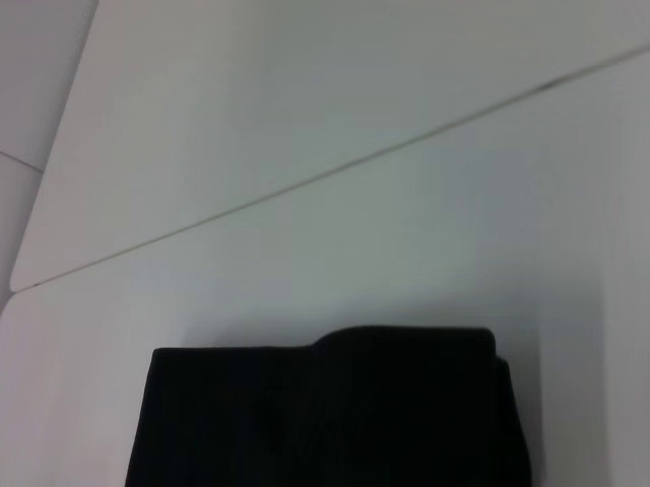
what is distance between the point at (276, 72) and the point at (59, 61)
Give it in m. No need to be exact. about 0.54 m
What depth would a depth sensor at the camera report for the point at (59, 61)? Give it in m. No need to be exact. about 0.91 m
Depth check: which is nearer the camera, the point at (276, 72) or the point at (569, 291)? the point at (569, 291)
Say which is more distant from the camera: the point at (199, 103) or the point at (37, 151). the point at (37, 151)
